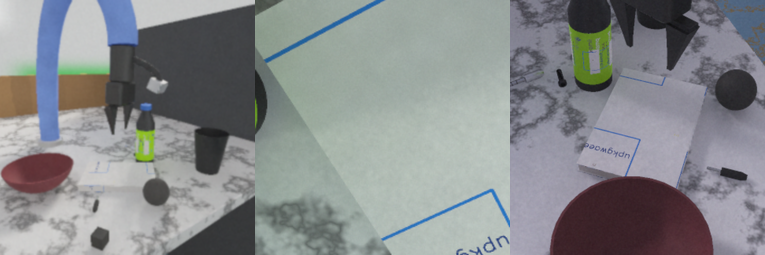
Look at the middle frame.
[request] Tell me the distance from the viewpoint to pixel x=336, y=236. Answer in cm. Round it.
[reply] 27 centimeters
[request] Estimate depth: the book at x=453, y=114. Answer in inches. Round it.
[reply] 9 inches
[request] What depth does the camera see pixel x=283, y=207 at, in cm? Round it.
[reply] 26 centimeters
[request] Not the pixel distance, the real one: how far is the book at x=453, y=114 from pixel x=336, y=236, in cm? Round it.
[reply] 10 centimeters
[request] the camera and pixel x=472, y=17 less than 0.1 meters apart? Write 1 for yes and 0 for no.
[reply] 0
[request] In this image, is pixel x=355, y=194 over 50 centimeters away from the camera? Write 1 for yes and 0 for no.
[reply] 0
